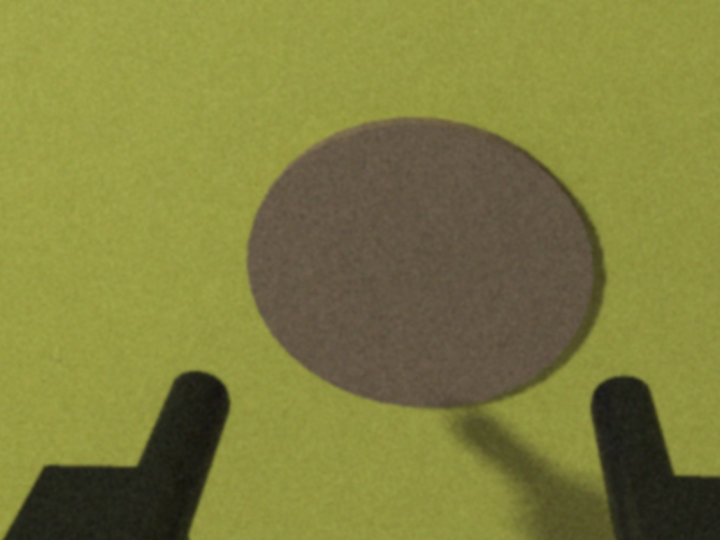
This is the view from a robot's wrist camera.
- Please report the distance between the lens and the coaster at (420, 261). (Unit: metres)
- roughly 0.216m
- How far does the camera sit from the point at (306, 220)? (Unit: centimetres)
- roughly 21.3cm
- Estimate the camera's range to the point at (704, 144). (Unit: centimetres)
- roughly 19.1cm
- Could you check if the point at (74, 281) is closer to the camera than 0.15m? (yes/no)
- no
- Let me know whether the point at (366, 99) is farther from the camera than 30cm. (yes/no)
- no
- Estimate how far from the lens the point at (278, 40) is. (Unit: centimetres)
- roughly 19.0cm
